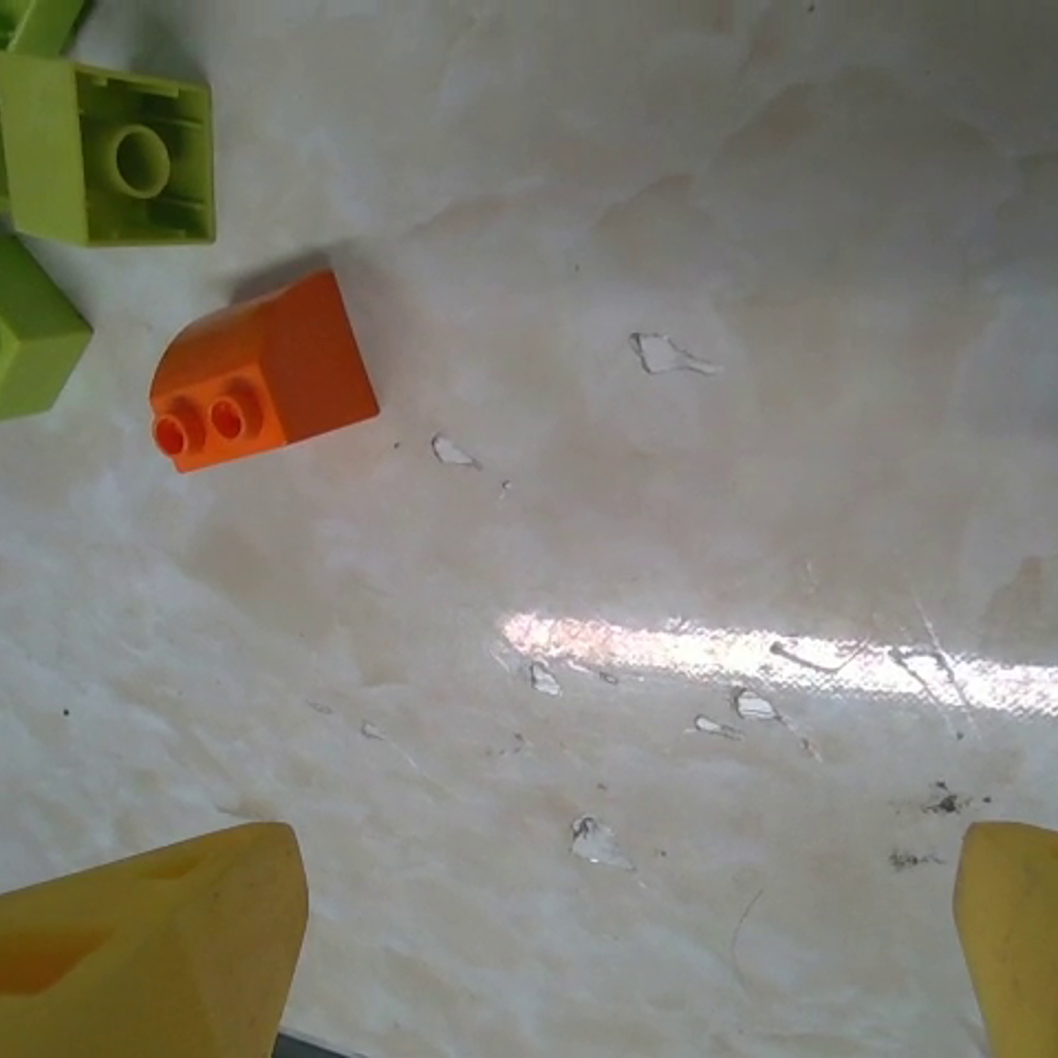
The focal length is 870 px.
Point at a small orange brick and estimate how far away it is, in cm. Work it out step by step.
Pixel: (263, 397)
Edges: (153, 408), (356, 340)
Size in pixels = sqrt((356 - 153)^2 + (408 - 340)^2) = 214 px
Real size ≈ 4.2 cm
Depth = focal length * real size / size in pixels = 870 * 4.2 / 214 = 17.1 cm
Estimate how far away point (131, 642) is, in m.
0.246
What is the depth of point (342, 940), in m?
0.254
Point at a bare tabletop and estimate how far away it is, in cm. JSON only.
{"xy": [845, 441], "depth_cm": 15.3}
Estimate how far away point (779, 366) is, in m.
0.153
